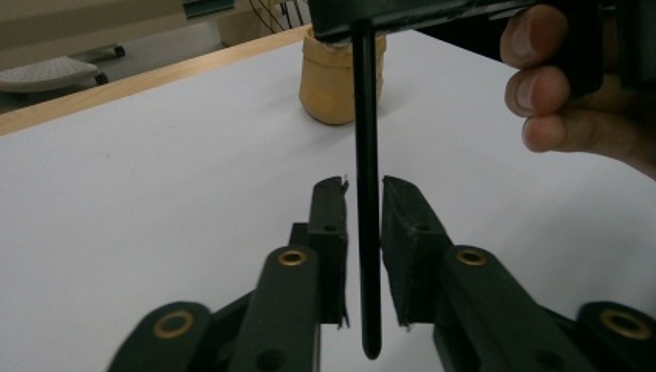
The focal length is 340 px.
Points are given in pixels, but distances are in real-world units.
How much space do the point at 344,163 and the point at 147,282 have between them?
173mm

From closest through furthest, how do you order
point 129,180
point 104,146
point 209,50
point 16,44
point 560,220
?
point 560,220 → point 129,180 → point 104,146 → point 16,44 → point 209,50

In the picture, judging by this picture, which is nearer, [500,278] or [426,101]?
[500,278]

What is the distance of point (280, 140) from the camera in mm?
319

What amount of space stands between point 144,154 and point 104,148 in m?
0.04

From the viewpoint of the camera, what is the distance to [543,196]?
264mm

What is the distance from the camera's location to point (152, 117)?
1.144ft

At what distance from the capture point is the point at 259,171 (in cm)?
28.7

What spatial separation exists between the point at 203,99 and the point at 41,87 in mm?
1654

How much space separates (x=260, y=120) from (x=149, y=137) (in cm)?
10.8

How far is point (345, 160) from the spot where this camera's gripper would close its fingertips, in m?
0.19

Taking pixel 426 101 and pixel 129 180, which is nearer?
pixel 129 180

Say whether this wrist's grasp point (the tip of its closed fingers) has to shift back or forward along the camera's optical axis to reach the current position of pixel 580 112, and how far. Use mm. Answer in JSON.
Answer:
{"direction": "forward", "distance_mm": 43}

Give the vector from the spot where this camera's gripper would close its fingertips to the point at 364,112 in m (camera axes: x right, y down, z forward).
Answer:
(-0.001, -0.025, -0.032)

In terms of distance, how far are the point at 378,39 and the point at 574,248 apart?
226 millimetres

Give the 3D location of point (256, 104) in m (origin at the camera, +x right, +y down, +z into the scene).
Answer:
(-0.079, -0.087, 0.364)

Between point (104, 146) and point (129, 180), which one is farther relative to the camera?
point (104, 146)

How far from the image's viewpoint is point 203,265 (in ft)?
0.73

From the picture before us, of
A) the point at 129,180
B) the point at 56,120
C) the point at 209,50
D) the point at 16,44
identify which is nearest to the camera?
the point at 129,180

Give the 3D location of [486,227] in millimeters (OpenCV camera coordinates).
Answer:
(114, 30, 243)

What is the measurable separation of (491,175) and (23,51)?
1455 millimetres

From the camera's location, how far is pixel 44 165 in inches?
11.61

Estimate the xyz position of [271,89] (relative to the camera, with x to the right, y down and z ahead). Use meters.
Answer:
(-0.066, -0.111, 0.388)

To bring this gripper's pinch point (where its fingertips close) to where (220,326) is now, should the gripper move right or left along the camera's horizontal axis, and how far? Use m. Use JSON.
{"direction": "left", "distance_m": 0.030}

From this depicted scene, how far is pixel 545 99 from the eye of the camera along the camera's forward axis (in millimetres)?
143

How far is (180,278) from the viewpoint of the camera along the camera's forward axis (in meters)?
0.21

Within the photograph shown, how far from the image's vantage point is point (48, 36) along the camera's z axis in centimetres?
110.7
